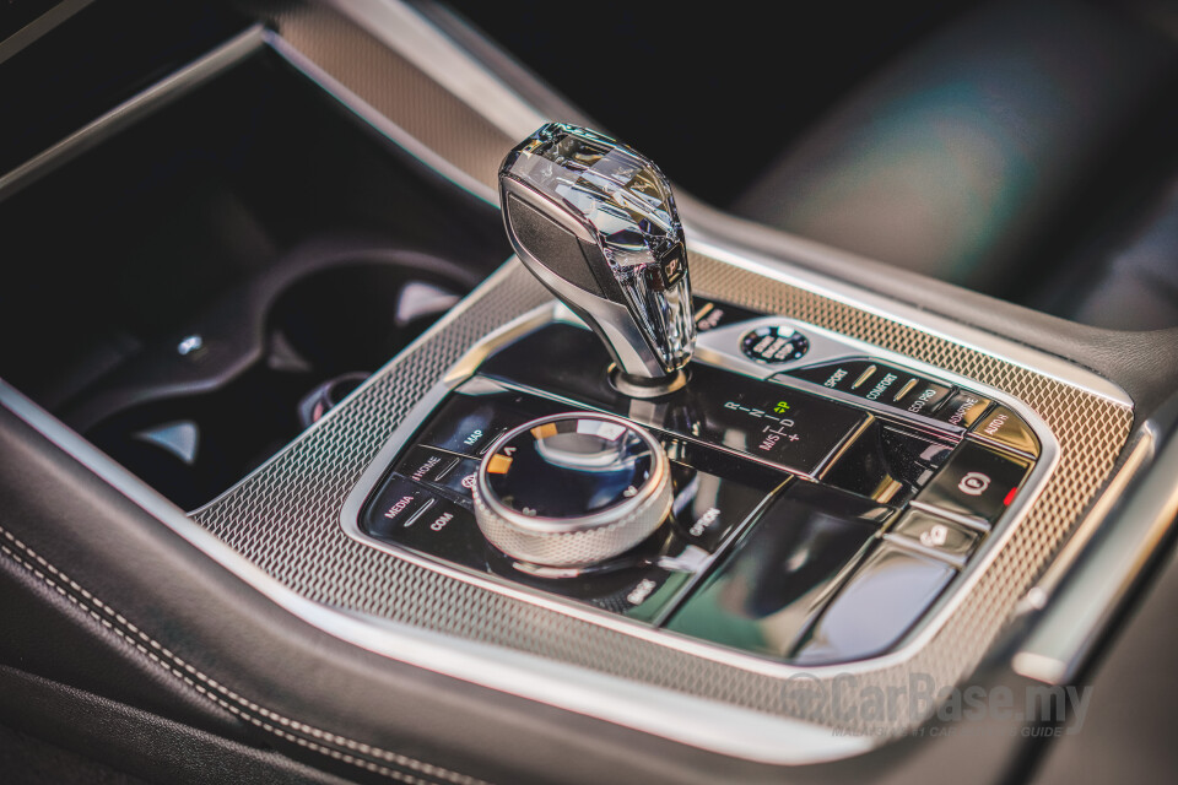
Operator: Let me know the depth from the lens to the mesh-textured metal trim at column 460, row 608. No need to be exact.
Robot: 47 cm
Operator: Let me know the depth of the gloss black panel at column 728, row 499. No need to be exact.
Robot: 49 cm
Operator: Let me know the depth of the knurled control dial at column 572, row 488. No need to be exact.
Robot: 47 cm
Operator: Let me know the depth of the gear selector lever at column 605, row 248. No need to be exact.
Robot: 49 cm
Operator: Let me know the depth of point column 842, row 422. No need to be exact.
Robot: 51 cm
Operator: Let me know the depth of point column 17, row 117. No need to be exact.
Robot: 55 cm
